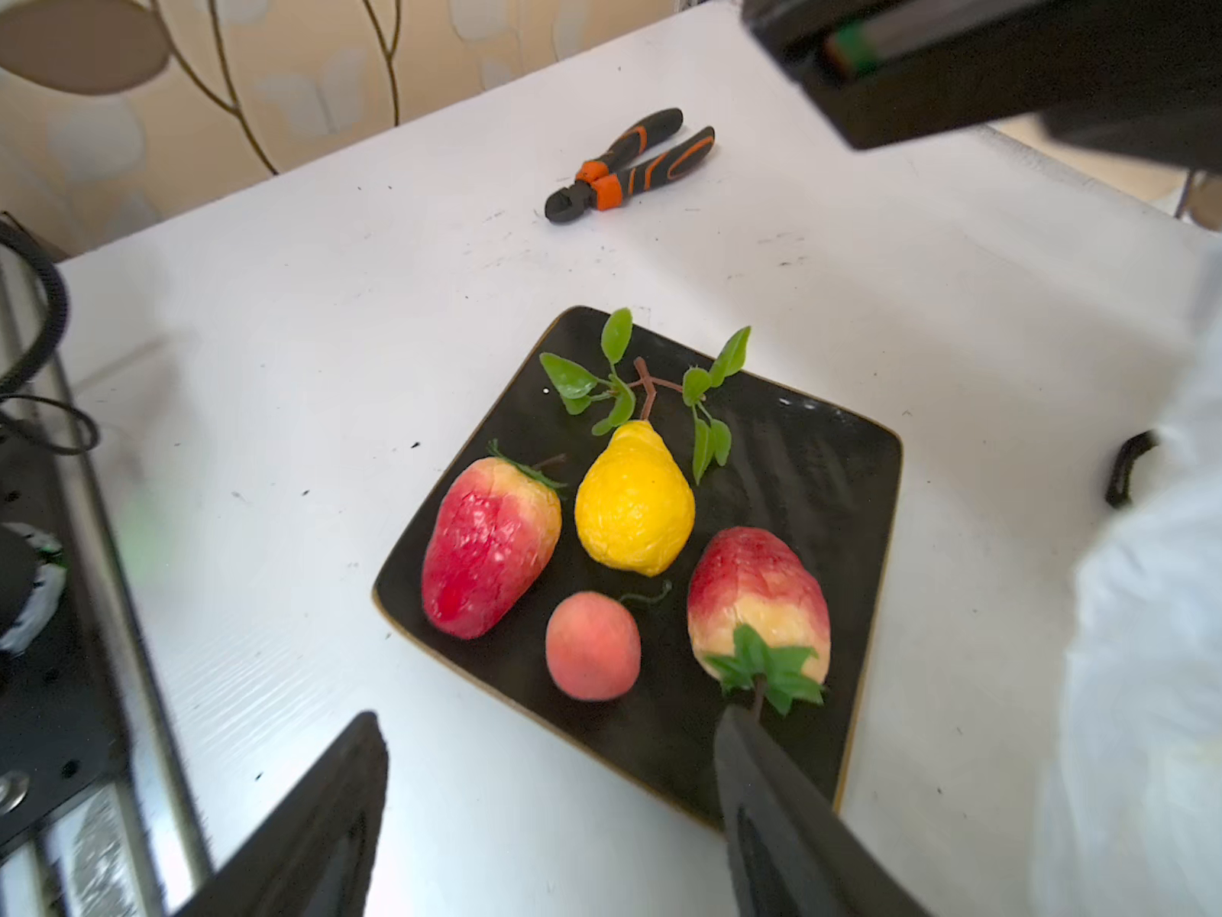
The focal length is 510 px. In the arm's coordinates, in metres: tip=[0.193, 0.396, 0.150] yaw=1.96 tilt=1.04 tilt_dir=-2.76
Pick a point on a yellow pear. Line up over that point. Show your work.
Yellow pear: at (633, 501)
Going straight down, the gripper lands at: (541, 775)
Gap right in the image ≈ 0.037 m
Gap up in the image ≈ 0.087 m
Image right, in the arm's axes = (cos(yaw), sin(yaw)) = (cos(1.96), sin(1.96)) = (-0.379, 0.925)
Image up, in the arm's axes = (-sin(yaw), cos(yaw)) = (-0.925, -0.379)
Move = gap right × image right + gap up × image up = 0.037 × (-0.379, 0.925) + 0.087 × (-0.925, -0.379) = (-0.094, 0.001) m
New position = tip + move = (0.193, 0.396) + (-0.094, 0.001) = (0.099, 0.397) m
Distance to move = √((-0.094)² + 0.001²) = 0.094 m
Already lined up (within 0.02 m)? 0.094 ≥ 0.02, so no
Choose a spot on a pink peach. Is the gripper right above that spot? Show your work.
Pink peach: at (593, 644)
Going straight down, the gripper lands at: (541, 775)
Gap right in the image ≈ 0.020 m
Gap up in the image ≈ 0.038 m
Image right, in the arm's axes = (cos(yaw), sin(yaw)) = (cos(1.96), sin(1.96)) = (-0.379, 0.925)
Image up, in the arm's axes = (-sin(yaw), cos(yaw)) = (-0.925, -0.379)
Move = gap right × image right + gap up × image up = 0.020 × (-0.379, 0.925) + 0.038 × (-0.925, -0.379) = (-0.043, 0.004) m
New position = tip + move = (0.193, 0.396) + (-0.043, 0.004) = (0.150, 0.400) m
Distance to move = √((-0.043)² + 0.004²) = 0.043 m
Lined up (within 0.02 m)? 0.043 ≥ 0.02, so no
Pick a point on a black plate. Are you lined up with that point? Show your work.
Black plate: at (811, 476)
Going straight down, the gripper lands at: (541, 775)
Gap right in the image ≈ 0.137 m
Gap up in the image ≈ 0.121 m
Image right, in the arm's axes = (cos(yaw), sin(yaw)) = (cos(1.96), sin(1.96)) = (-0.379, 0.925)
Image up, in the arm's axes = (-sin(yaw), cos(yaw)) = (-0.925, -0.379)
Move = gap right × image right + gap up × image up = 0.137 × (-0.379, 0.925) + 0.121 × (-0.925, -0.379) = (-0.164, 0.081) m
New position = tip + move = (0.193, 0.396) + (-0.164, 0.081) = (0.029, 0.477) m
Distance to move = √((-0.164)² + 0.081²) = 0.183 m
Lined up (within 0.02 m)? 0.183 ≥ 0.02, so no
